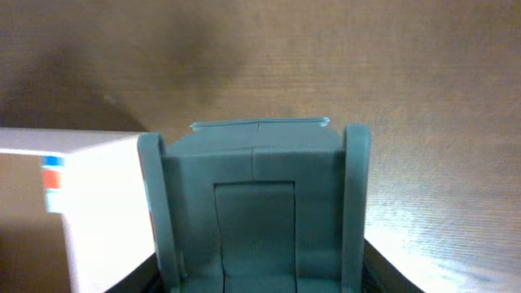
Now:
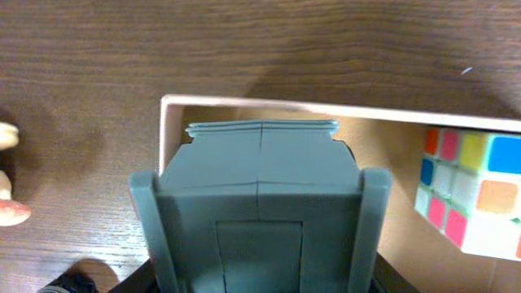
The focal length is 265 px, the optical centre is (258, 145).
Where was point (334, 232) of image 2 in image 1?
on the gripper
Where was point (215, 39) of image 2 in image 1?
out of view
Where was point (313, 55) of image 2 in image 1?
[16, 88]
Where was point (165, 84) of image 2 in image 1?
out of view
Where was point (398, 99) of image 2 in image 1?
[72, 116]
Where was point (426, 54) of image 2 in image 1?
[82, 87]
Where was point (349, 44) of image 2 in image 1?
[37, 81]
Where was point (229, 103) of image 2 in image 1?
out of view
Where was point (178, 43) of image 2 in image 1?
out of view
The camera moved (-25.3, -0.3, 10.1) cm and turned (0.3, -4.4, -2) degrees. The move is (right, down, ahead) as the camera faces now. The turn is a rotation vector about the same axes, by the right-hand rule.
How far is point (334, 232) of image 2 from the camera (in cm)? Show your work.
Same point in image 1: it moves with the camera, so can't triangulate
Estimated depth: about 6.1 cm
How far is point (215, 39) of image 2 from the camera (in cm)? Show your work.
Same point in image 1: out of view, so can't triangulate
Estimated depth: about 18.6 cm
